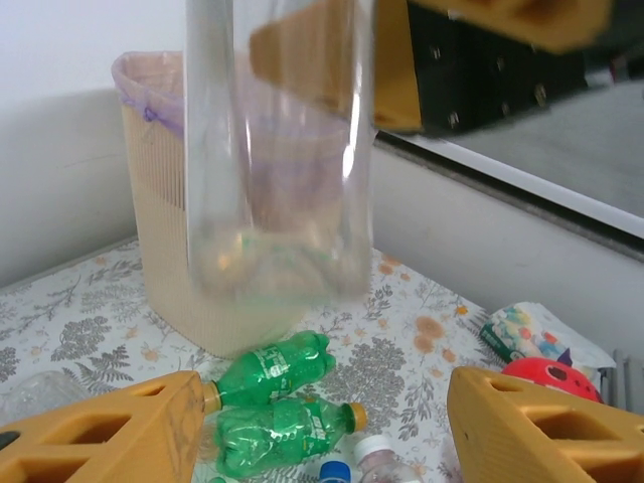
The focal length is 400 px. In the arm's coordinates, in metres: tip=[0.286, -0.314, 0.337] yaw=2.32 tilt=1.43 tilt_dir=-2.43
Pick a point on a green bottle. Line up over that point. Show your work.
Green bottle: at (260, 438)
Where the gripper would land: below the picture
Gap right in the picture ≈ -0.005 m
Gap up in the picture ≈ 0.145 m
Picture right, in the arm's axes = (cos(yaw), sin(yaw)) = (cos(2.32), sin(2.32)) = (-0.681, 0.732)
Picture up, in the arm's axes = (-sin(yaw), cos(yaw)) = (-0.732, -0.681)
Move = gap right × picture right + gap up × picture up = -0.005 × (-0.681, 0.732) + 0.145 × (-0.732, -0.681) = (-0.103, -0.102) m
New position = tip + move = (0.286, -0.314) + (-0.103, -0.102) = (0.183, -0.416) m
Distance to move = √((-0.103)² + (-0.102)²) = 0.145 m
Lined up before the move (within 0.02 m)? 0.145 ≥ 0.02, so no
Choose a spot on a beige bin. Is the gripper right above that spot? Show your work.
Beige bin: at (226, 337)
Where the gripper would land: below the picture
Gap right in the picture ≈ -0.058 m
Gap up in the picture ≈ 0.270 m
Picture right, in the arm's axes = (cos(yaw), sin(yaw)) = (cos(2.32), sin(2.32)) = (-0.681, 0.732)
Picture up, in the arm's axes = (-sin(yaw), cos(yaw)) = (-0.732, -0.681)
Move = gap right × picture right + gap up × picture up = -0.058 × (-0.681, 0.732) + 0.270 × (-0.732, -0.681) = (-0.158, -0.226) m
New position = tip + move = (0.286, -0.314) + (-0.158, -0.226) = (0.128, -0.540) m
Distance to move = √((-0.158)² + (-0.226)²) = 0.276 m
Lined up (within 0.02 m)? 0.276 ≥ 0.02, so no
